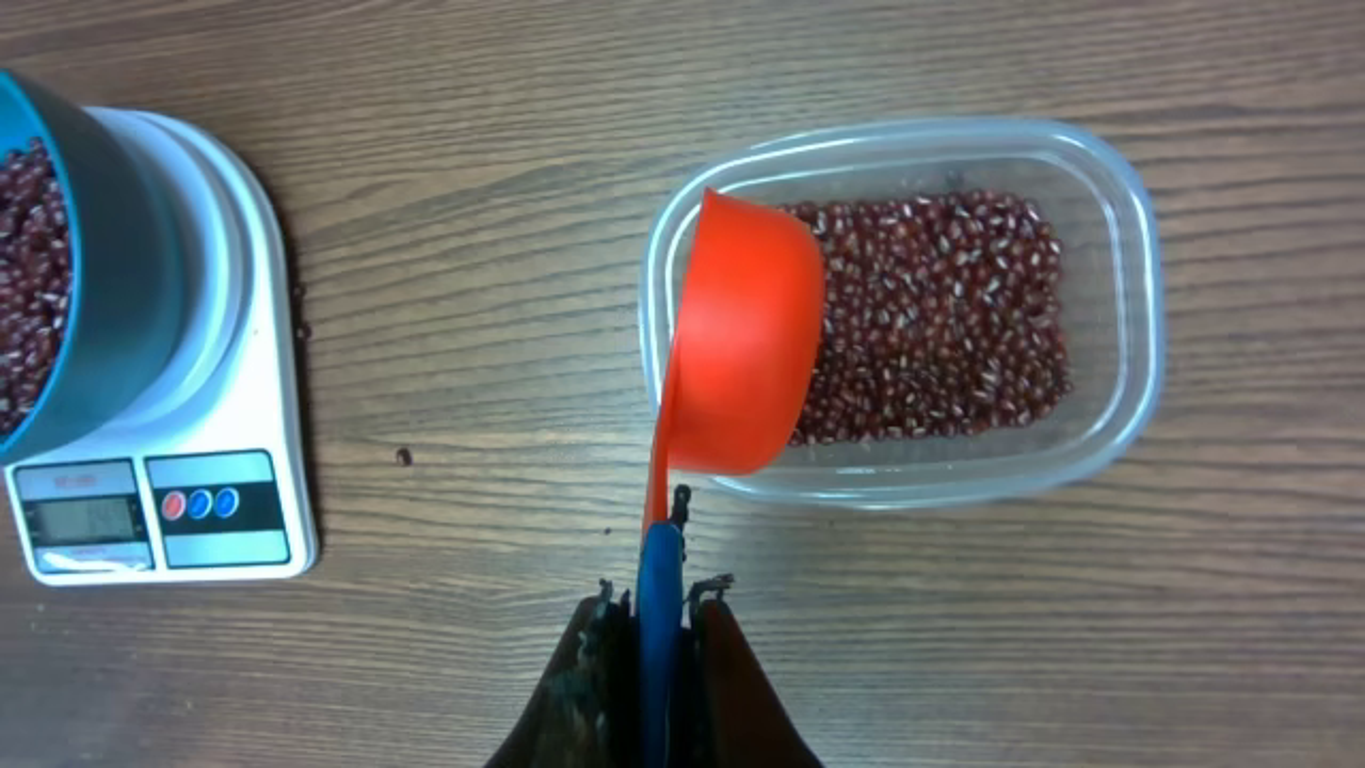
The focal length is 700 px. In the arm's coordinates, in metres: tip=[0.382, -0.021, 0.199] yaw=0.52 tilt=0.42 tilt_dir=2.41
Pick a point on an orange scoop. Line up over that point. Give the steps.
Orange scoop: at (756, 340)
Going straight down, the gripper lands at: (735, 474)
Gap right in the picture ≈ 0.010 m
Gap up in the picture ≈ 0.042 m
Picture right, in the arm's axes = (cos(yaw), sin(yaw)) = (cos(0.52), sin(0.52)) = (0.868, 0.497)
Picture up, in the arm's axes = (-sin(yaw), cos(yaw)) = (-0.497, 0.868)
Move = gap right × picture right + gap up × picture up = 0.010 × (0.868, 0.497) + 0.042 × (-0.497, 0.868) = (-0.012, 0.041) m
Goal = tip + move = (0.382, -0.021) + (-0.012, 0.041) = (0.370, 0.020) m
Distance to move = √((-0.012)² + 0.041²) = 0.043 m
Lined up before moving (within 0.02 m)? 0.043 ≥ 0.02, so no
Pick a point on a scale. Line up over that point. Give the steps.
Scale: at (163, 500)
Going straight down, the gripper lands at: (735, 474)
Gap right in the picture ≈ -0.274 m
Gap up in the picture ≈ -0.031 m
Picture right, in the arm's axes = (cos(yaw), sin(yaw)) = (cos(0.52), sin(0.52)) = (0.868, 0.497)
Picture up, in the arm's axes = (-sin(yaw), cos(yaw)) = (-0.497, 0.868)
Move = gap right × picture right + gap up × picture up = -0.274 × (0.868, 0.497) + (-0.031) × (-0.497, 0.868) = (-0.222, -0.163) m
Goal = tip + move = (0.382, -0.021) + (-0.222, -0.163) = (0.160, -0.184) m
Distance to move = √((-0.222)² + (-0.163)²) = 0.275 m
Lined up before moving (within 0.02 m)? 0.275 ≥ 0.02, so no
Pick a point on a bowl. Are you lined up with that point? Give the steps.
Bowl: at (124, 316)
Going straight down, the gripper lands at: (735, 474)
Gap right in the picture ≈ -0.226 m
Gap up in the picture ≈ 0.051 m
Picture right, in the arm's axes = (cos(yaw), sin(yaw)) = (cos(0.52), sin(0.52)) = (0.868, 0.497)
Picture up, in the arm's axes = (-sin(yaw), cos(yaw)) = (-0.497, 0.868)
Move = gap right × picture right + gap up × picture up = -0.226 × (0.868, 0.497) + 0.051 × (-0.497, 0.868) = (-0.222, -0.068) m
Goal = tip + move = (0.382, -0.021) + (-0.222, -0.068) = (0.160, -0.089) m
Distance to move = √((-0.222)² + (-0.068)²) = 0.232 m
Lined up (within 0.02 m)? 0.232 ≥ 0.02, so no
